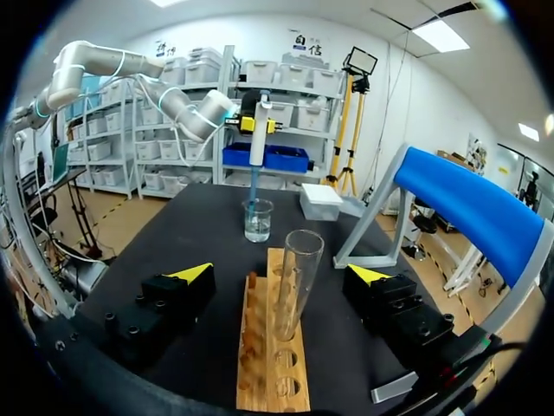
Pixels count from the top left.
Which sits closer to the camera, the rack near (x=270, y=355) or the tube near (x=296, y=277), in this frame? Answer: The tube.
Please estimate how far the tube near (x=296, y=277) lies from the rack near (x=270, y=355). Answer: Somewhere around 10 cm.
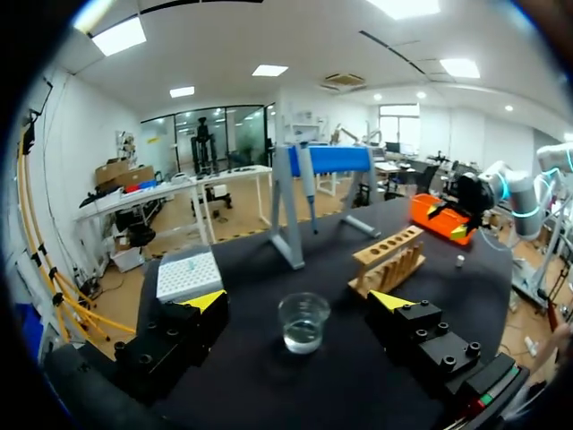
Which sits closer to the camera, the spot at pixel (x=409, y=234) or the spot at pixel (x=245, y=189), in this frame? Answer: The spot at pixel (x=409, y=234).
Please estimate how far the spot at pixel (x=409, y=234) lies from the spot at pixel (x=245, y=189). Answer: Somewhere around 401 cm.
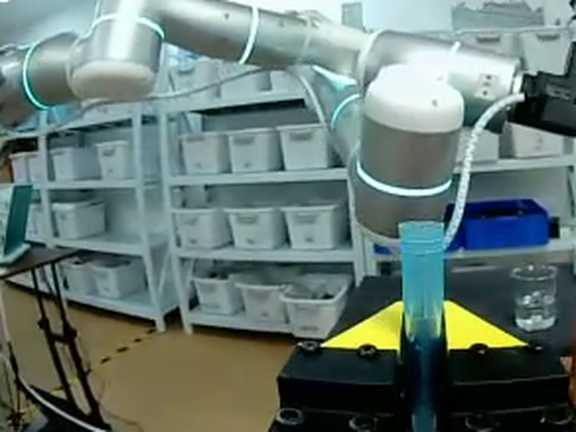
Which sits closer to the camera, the spot at pixel (x=515, y=52) or the spot at pixel (x=267, y=288), in this frame? Answer: The spot at pixel (x=515, y=52).
Please estimate how far the spot at pixel (x=146, y=310) lies from the spot at pixel (x=115, y=283). Answer: Somewhere around 37 cm.
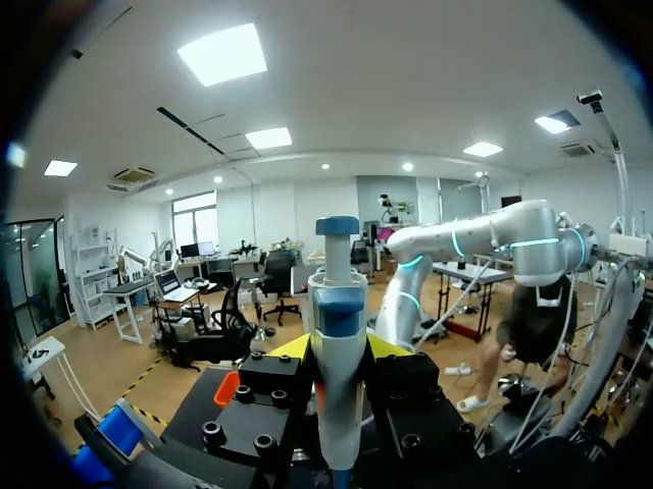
Which sits closer to the camera, the spot at pixel (x=440, y=205) or the spot at pixel (x=435, y=168), in this frame? Answer: The spot at pixel (x=435, y=168).
Please estimate how far the spot at pixel (x=492, y=167) lies from the spot at pixel (x=508, y=219). Answer: Somewhere around 519 cm.
